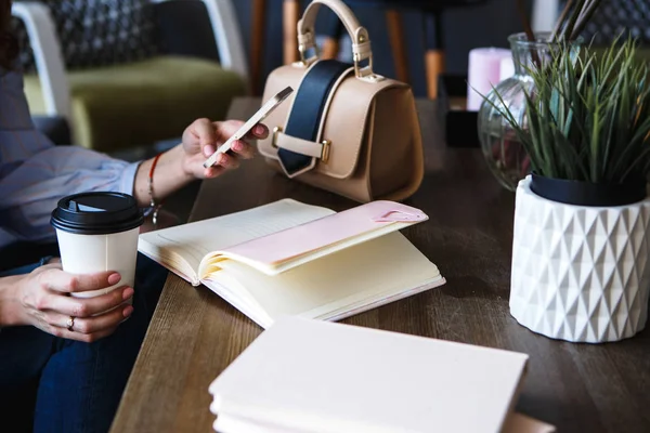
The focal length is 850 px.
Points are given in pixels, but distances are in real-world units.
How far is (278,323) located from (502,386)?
185 millimetres

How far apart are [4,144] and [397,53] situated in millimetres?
2492

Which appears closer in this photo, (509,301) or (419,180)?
(509,301)

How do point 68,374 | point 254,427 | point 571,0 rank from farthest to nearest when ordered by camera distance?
1. point 571,0
2. point 68,374
3. point 254,427

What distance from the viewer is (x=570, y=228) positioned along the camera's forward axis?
0.70 metres

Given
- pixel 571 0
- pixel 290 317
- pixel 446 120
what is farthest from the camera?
pixel 446 120

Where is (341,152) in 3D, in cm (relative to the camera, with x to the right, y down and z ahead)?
(2, -8, 110)

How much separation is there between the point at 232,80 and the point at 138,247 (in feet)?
7.48

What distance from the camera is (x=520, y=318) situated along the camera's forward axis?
2.50 feet

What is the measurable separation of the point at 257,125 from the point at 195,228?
0.14m

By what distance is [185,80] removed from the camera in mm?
2969

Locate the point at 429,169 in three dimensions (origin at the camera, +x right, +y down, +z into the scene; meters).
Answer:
(0.16, -0.07, 1.30)

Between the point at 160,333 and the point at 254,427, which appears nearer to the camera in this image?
the point at 254,427

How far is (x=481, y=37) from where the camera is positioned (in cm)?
390

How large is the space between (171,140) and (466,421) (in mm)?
2654

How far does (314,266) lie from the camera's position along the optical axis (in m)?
0.83

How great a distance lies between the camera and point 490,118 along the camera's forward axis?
1178mm

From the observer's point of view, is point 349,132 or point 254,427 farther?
point 349,132

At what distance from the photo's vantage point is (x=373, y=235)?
0.81 metres

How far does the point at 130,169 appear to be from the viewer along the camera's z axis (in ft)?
3.99

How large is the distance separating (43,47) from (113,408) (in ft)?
6.34

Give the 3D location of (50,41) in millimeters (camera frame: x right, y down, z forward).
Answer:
(-833, -531, 2584)

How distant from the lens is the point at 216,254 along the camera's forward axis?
0.80 meters
